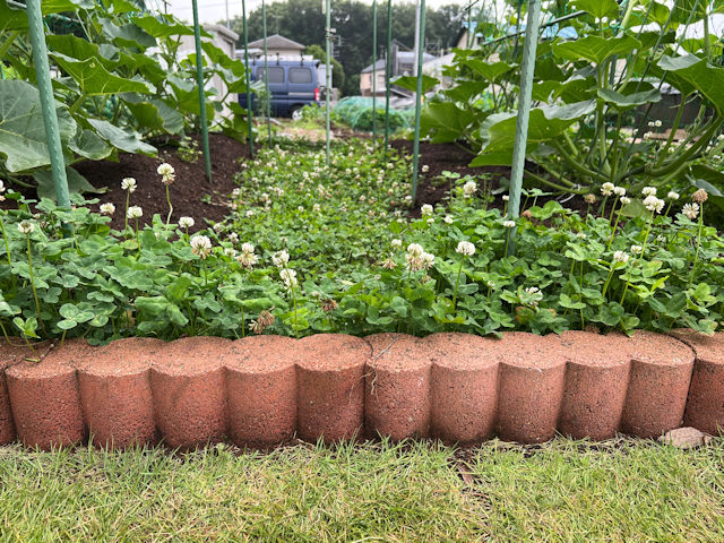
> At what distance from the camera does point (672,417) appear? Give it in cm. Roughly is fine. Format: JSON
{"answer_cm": 85}
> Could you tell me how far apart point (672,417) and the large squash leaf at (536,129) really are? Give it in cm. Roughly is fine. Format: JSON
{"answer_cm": 59}
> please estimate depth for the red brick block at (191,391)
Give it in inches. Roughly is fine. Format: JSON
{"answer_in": 31}
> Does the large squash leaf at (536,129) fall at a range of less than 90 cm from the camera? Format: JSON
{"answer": false}
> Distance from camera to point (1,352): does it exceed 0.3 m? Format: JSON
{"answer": true}
